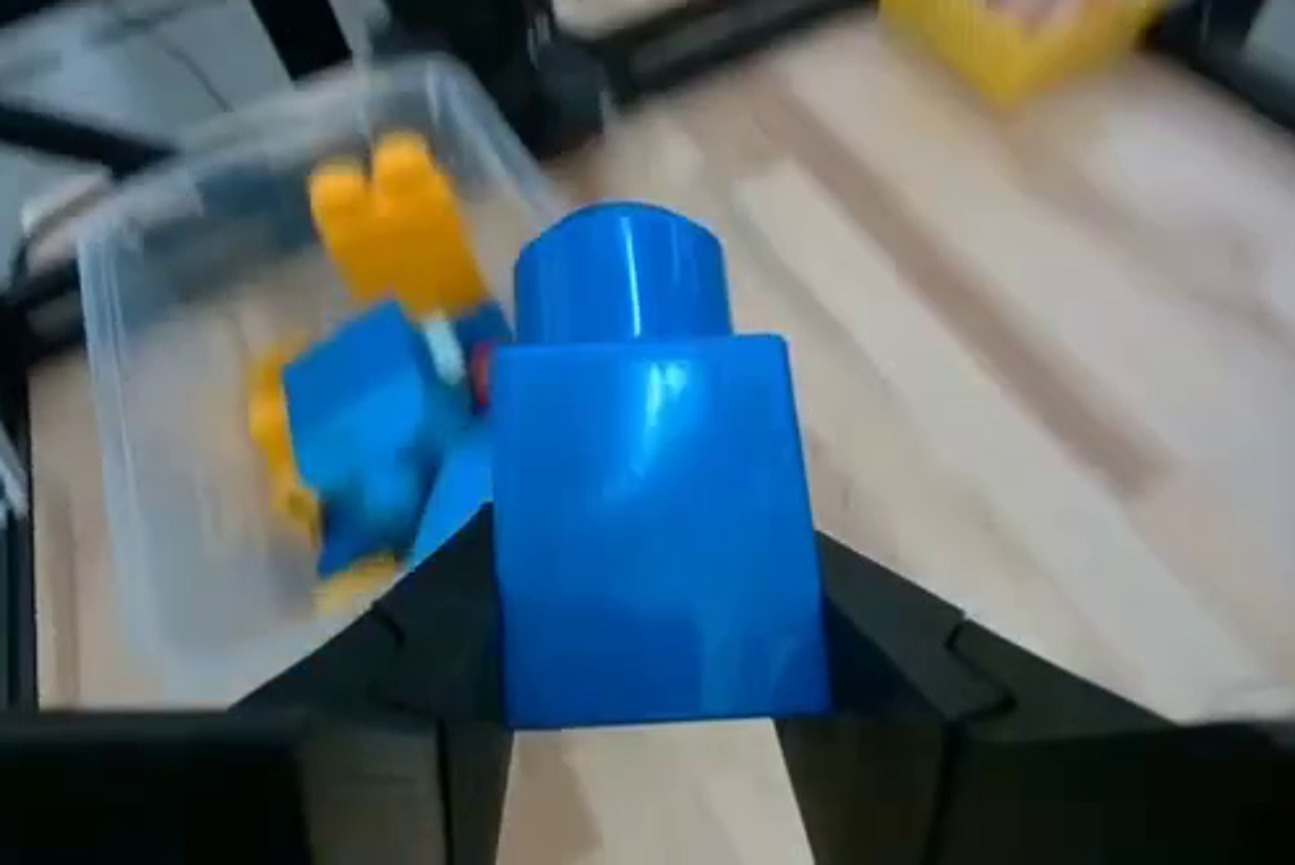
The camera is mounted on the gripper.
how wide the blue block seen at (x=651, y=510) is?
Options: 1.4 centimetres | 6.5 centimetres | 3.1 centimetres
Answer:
3.1 centimetres
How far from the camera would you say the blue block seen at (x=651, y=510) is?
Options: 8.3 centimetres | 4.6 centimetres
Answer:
8.3 centimetres
